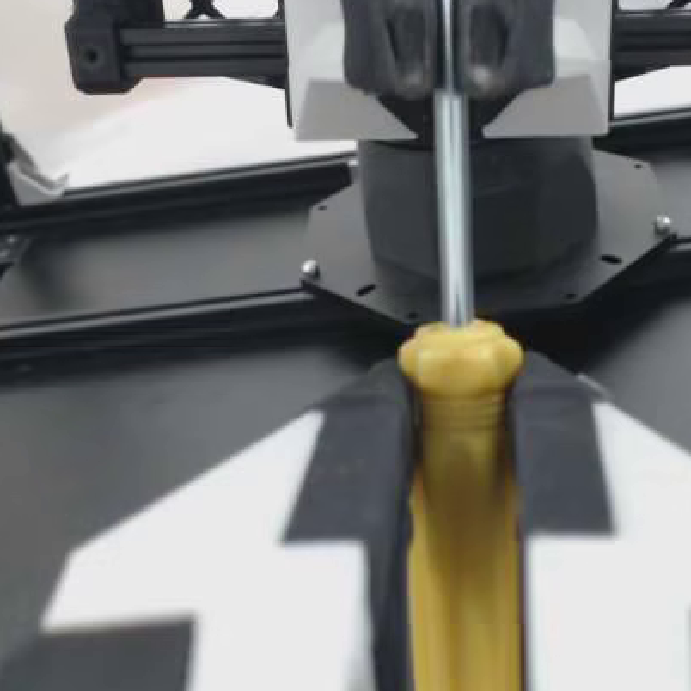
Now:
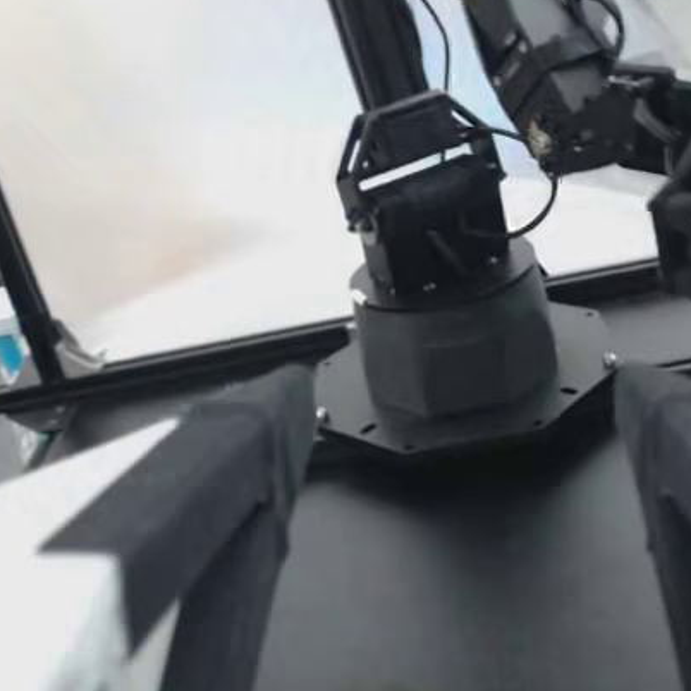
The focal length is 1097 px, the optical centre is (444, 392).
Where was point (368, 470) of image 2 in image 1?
[364, 338]
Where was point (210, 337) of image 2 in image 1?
[190, 167]
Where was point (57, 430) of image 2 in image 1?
[7, 264]
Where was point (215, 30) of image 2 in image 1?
out of view
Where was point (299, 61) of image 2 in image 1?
out of view
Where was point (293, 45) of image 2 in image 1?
out of view
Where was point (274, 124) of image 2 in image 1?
out of view
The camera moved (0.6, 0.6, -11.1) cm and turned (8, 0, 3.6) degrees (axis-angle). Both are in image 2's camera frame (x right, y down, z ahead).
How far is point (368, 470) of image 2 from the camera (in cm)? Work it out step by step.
Match in image 1: (364, 338)
Lens distortion: small
With the camera's turn undone = (364, 338) rotated by (-8, 0, -3.6) degrees = (365, 497)
Parallax in y = 497 - 470 = 27 px
Pixels from centre = 497 - 392 = 105 px
Depth = (focal length * move down - pixels from centre * move ahead) / parallax = (1097 * 0.6 - 105 * (-11.1)) / 27 = (658.2 - (-1165.5)) / 27 = 1823.7 / 27 = 67.5 cm
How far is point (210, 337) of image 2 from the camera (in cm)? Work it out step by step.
Match in image 1: (190, 167)
Lens distortion: small
With the camera's turn undone = (190, 167) rotated by (-8, 0, -3.6) degrees = (186, 339)
Parallax in x = 186 - 210 = -24 px
Pixels from centre = 186 - 444 = -258 px
Depth = (focal length * move right - pixels from centre * move ahead) / parallax = (1097 * 0.6 - (-258) * (-11.1)) / (-24) = (658.2 - 2863.8) / (-24) = -2205.6 / (-24) = 91.9 cm
